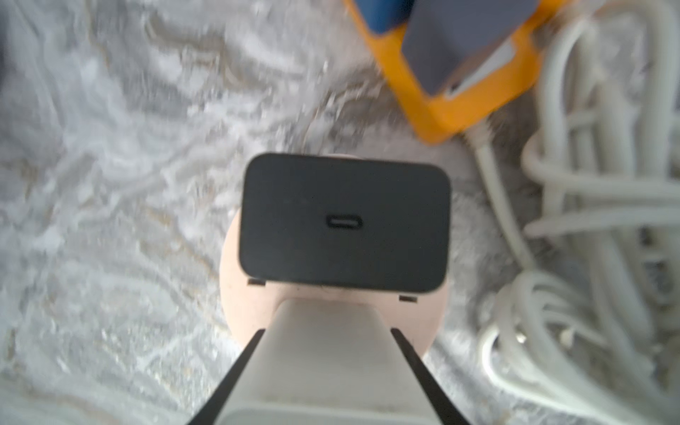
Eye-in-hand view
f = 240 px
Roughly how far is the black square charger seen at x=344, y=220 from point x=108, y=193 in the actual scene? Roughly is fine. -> 16 centimetres
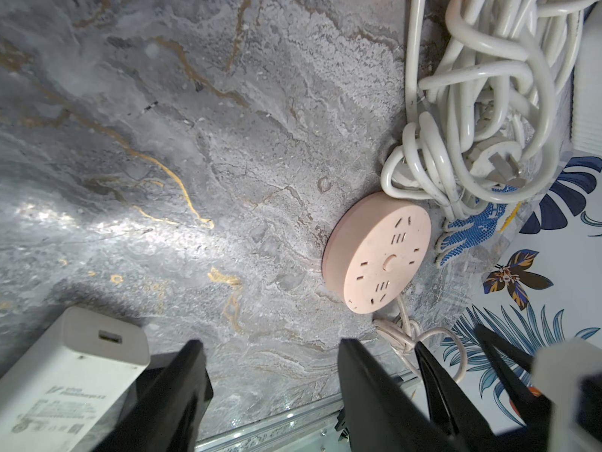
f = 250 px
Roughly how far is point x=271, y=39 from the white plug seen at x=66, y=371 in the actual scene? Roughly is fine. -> 17 centimetres
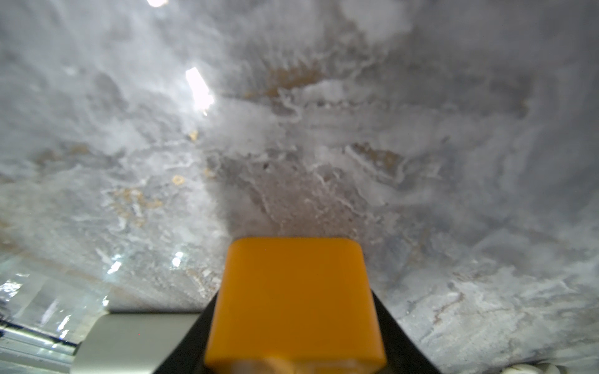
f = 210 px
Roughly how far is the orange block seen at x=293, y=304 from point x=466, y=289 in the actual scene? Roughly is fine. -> 8 centimetres
